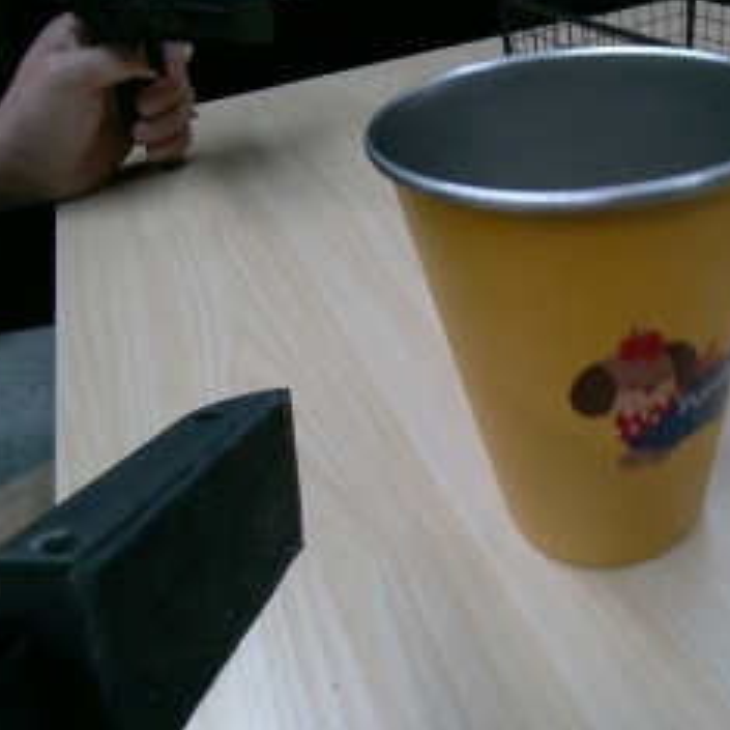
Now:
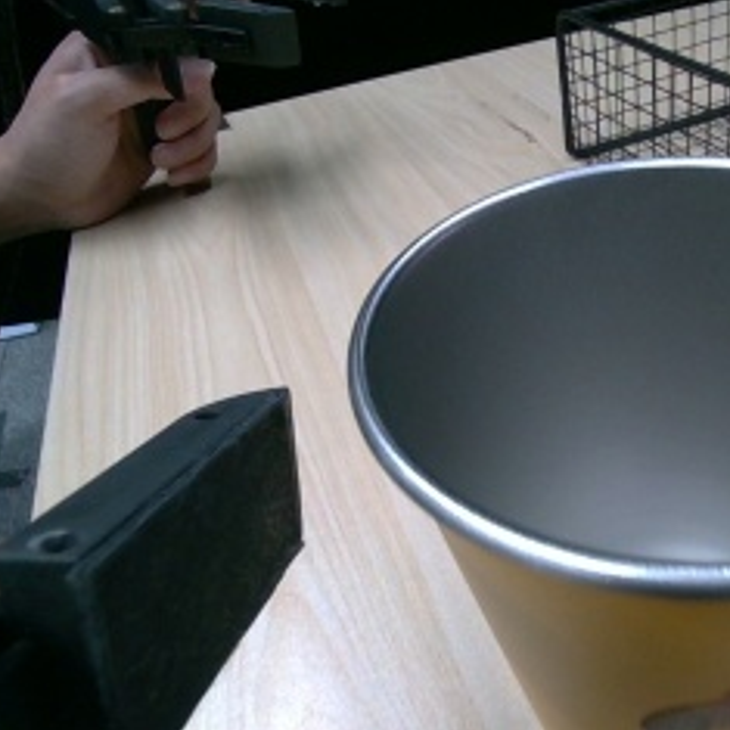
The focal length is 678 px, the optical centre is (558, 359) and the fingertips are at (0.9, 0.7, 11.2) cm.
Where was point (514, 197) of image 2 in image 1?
[470, 73]
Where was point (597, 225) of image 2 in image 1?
[531, 93]
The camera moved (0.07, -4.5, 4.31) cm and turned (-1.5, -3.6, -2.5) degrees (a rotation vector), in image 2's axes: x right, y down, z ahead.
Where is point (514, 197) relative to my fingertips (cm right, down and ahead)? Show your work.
Match in image 1: (470, 73)
Lens distortion: small
Without the rotation = (470, 73) rotated by (1.5, 3.6, 2.5) degrees = (525, 51)
Disparity in y = 51 − 197 = -146 px
Pixels from centre = 51 − 359 = -308 px
Depth = (focal length × move down − pixels from centre × move ahead) ÷ disparity = (678 × (-4.5) − (-308) × 4.31) ÷ (-146) = (-3051 − (-1327.48)) ÷ (-146) = -1723.52 ÷ (-146) = 11.8 cm
Right of the camera = (x − centre x) × depth ÷ focal length = (514 − 558) × 11.8 ÷ 678 = -0.8 cm
Down from the camera = (y − centre y) × depth ÷ focal length = (197 − 359) × 11.8 ÷ 678 = -2.8 cm
From the fingertips = (right, down, depth) − fingertips = (-0.8, -2.8, 11.8) − (0.9, 0.7, 11.2) = (-1.7, -3.5, 0.6) cm
Between the fingers? no
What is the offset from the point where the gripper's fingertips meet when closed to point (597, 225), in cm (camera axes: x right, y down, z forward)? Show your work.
Match in image 1: (531, 93)
Lens distortion: small
Without the rotation = (531, 93) rotated by (1.5, 3.6, 2.5) degrees = (586, 72)
Disparity in y = 72 − 225 = -153 px
Pixels from centre = 72 − 359 = -287 px
Depth = (focal length × move down − pixels from centre × move ahead) ÷ disparity = (678 × (-4.5) − (-287) × 4.31) ÷ (-153) = (-3051 − (-1236.97)) ÷ (-153) = -1814.03 ÷ (-153) = 11.9 cm
Right of the camera = (x − centre x) × depth ÷ focal length = (597 − 558) × 11.9 ÷ 678 = 0.7 cm
Down from the camera = (y − centre y) × depth ÷ focal length = (225 − 359) × 11.9 ÷ 678 = -2.4 cm
From the fingertips = (right, down, depth) − fingertips = (0.7, -2.4, 11.9) − (0.9, 0.7, 11.2) = (-0.2, -3.1, 0.7) cm
Between the fingers? no
